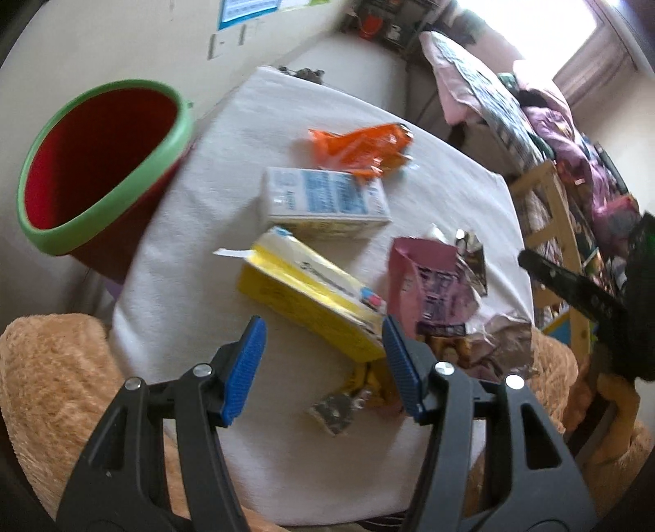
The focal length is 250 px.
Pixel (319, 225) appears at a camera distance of 20 cm.
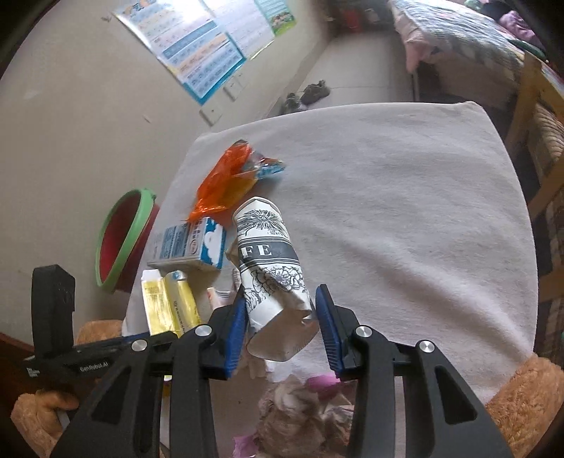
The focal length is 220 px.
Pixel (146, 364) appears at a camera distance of 5 cm.
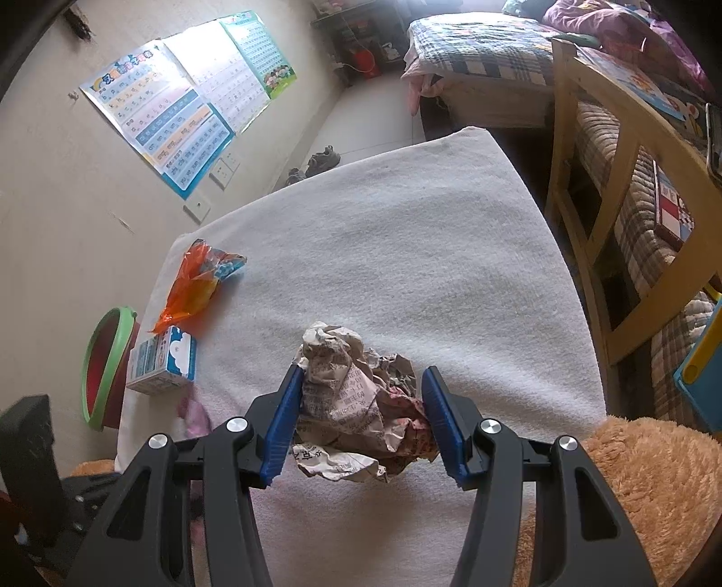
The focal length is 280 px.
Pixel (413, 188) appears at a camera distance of 25 cm.
